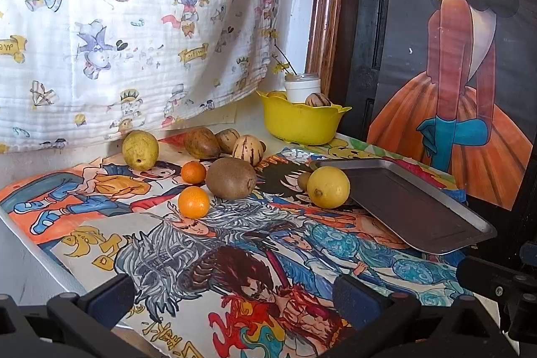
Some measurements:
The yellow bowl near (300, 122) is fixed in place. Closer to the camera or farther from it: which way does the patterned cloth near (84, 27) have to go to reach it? Farther
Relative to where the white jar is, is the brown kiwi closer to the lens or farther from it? Closer
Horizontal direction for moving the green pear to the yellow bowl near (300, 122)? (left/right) Right
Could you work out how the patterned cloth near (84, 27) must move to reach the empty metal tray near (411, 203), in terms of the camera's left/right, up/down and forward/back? Right: 457 millimetres, then down: 211 millimetres, then forward: 136 millimetres
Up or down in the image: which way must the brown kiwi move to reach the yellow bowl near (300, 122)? Up
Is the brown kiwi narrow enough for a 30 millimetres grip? No
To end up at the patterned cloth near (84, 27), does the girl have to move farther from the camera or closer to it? Closer
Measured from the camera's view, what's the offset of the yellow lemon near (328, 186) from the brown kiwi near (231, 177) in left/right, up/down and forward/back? Right: 120 millimetres, then down: 10 millimetres, then forward: 10 millimetres
